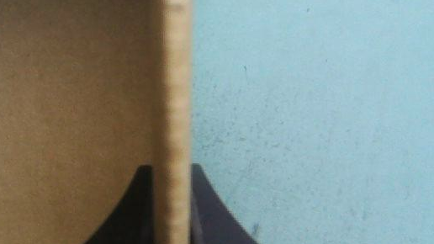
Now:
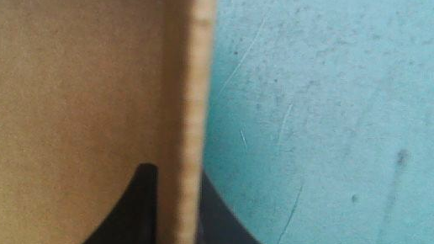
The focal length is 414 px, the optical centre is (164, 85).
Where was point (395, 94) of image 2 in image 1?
[253, 180]
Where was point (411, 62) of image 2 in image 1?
[264, 158]
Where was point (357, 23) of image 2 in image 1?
[230, 129]
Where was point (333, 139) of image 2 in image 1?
hidden
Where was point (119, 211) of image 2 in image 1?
on the gripper
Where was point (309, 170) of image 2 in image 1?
hidden
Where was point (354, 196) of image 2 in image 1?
out of view
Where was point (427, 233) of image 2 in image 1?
out of view
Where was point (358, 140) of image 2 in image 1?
hidden
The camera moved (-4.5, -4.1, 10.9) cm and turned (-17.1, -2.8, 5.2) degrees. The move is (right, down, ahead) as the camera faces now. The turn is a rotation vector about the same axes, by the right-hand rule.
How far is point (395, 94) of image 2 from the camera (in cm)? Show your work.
Match in image 1: (253, 180)
Lens distortion: small
Corrected for the turn = (253, 180) rotated by (17.1, 2.8, -5.2) degrees = (275, 46)
Disparity in x = 275 - 395 = -120 px
Pixels from centre = 275 - 164 = 111 px
Depth = (focal length * move right - pixels from centre * move ahead) / disparity = (414 * (-4.5) - 111 * 10.9) / (-120) = (-1863 - 1209.9) / (-120) = -3072.9 / (-120) = 25.6 cm
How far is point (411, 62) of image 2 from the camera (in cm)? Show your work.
Match in image 1: (264, 158)
Lens distortion: small
Corrected for the turn = (264, 158) rotated by (17.1, 2.8, -5.2) degrees = (286, 23)
Disparity in x = 286 - 411 = -125 px
Pixels from centre = 286 - 164 = 122 px
Depth = (focal length * move right - pixels from centre * move ahead) / disparity = (414 * (-4.5) - 122 * 10.9) / (-125) = (-1863 - 1329.8) / (-125) = -3192.8 / (-125) = 25.5 cm
